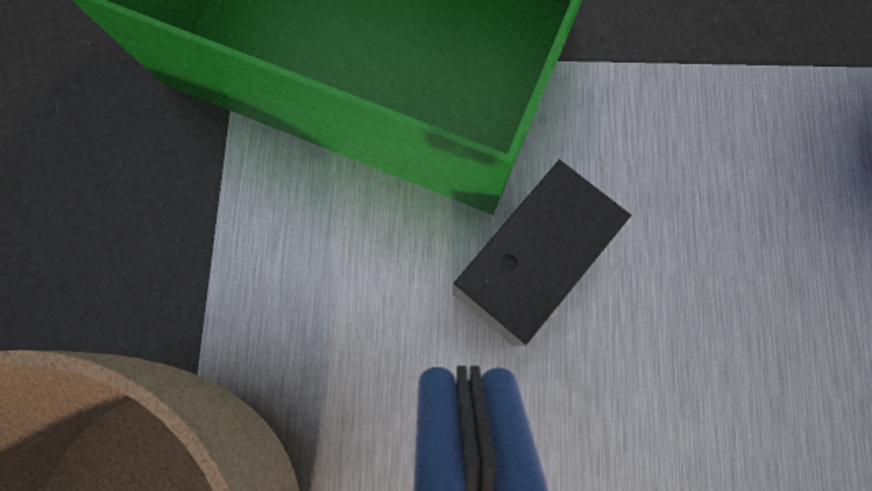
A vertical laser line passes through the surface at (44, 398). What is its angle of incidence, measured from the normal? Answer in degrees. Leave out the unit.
78
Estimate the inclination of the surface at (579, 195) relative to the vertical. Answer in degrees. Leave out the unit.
90
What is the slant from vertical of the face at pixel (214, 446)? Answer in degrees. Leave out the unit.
0
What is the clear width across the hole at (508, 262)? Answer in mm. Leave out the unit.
6
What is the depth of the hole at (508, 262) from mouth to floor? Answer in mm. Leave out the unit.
4
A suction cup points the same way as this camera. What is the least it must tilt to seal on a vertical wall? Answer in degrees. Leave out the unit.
79
